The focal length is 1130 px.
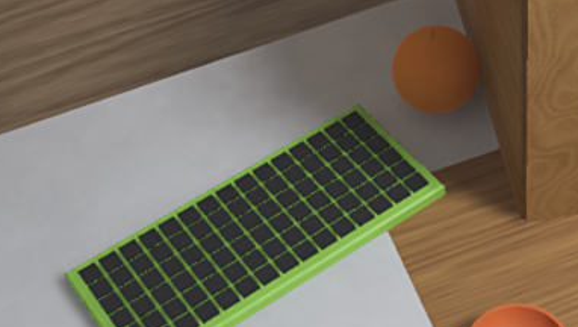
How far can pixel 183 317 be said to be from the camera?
2.982 feet

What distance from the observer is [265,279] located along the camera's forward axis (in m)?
0.920

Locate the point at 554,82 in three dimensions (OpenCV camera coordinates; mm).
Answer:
(193, -60, 815)

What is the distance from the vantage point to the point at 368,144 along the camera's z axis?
3.279ft

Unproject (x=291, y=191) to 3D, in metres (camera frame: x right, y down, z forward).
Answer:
(0.002, 0.024, 0.978)

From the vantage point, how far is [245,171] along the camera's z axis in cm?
100.5

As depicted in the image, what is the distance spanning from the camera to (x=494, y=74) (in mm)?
952

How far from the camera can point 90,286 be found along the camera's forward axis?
94.4 cm

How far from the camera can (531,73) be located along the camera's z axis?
31.74 inches

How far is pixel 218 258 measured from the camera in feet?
3.092

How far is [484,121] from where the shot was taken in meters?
1.019
